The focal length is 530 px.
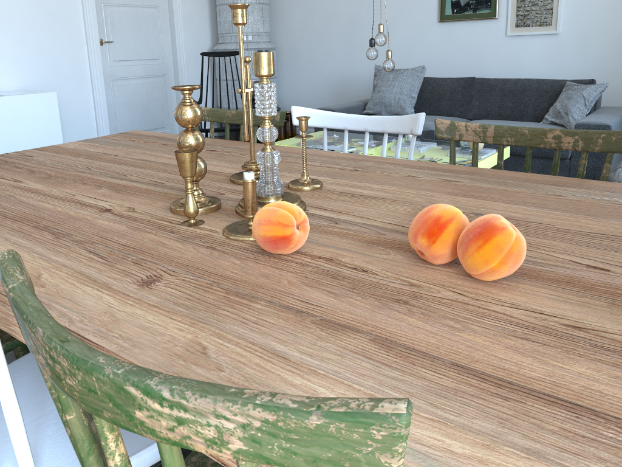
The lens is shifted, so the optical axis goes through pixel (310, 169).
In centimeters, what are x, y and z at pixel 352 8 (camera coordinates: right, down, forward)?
(44, -171, 568)

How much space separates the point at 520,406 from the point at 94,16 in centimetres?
535

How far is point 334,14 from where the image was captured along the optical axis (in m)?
5.82

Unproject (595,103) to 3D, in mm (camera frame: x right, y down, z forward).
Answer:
(2234, -522, 4199)

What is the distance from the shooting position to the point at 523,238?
692mm

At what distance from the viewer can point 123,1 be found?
17.6ft

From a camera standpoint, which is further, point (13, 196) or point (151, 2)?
point (151, 2)

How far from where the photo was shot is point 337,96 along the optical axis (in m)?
6.01

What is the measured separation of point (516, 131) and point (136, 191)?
3.07 ft

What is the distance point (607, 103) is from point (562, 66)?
0.47 m

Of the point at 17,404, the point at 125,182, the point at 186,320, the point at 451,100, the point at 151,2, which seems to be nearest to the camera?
the point at 186,320

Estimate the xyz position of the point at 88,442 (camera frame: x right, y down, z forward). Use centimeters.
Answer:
(-19, 24, 47)

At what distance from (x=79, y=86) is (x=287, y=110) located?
2.38 metres

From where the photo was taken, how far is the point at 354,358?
541 millimetres

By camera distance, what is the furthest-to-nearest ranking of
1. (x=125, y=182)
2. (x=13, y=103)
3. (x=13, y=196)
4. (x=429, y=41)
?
(x=429, y=41), (x=13, y=103), (x=125, y=182), (x=13, y=196)

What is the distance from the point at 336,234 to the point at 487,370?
420 millimetres

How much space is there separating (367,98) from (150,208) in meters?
4.86

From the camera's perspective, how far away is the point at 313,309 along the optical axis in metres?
0.65

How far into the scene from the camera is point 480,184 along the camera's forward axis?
3.89 feet

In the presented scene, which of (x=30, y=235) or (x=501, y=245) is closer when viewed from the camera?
(x=501, y=245)

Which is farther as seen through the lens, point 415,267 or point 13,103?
point 13,103

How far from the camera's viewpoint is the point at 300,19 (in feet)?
20.0

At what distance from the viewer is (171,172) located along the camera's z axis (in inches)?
55.5
